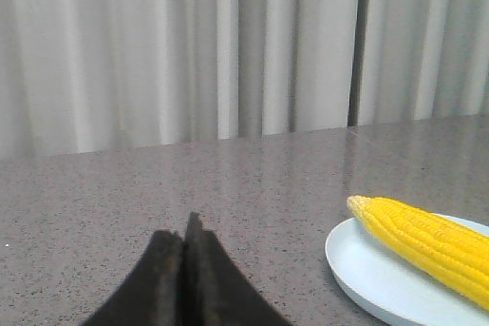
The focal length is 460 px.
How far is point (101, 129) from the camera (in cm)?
77.7
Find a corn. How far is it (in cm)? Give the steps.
Position in the image: (447, 250)
Opposite edges: (412, 263), (440, 217)
Apparent size = sqrt((440 - 412)**2 + (263 - 217)**2) = 54 px
True size ~ 4.7 cm
Distance = focal length * true size / apparent size = 460 * 4.7 / 54 = 40.0 cm
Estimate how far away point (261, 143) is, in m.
0.770
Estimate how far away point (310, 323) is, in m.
0.362
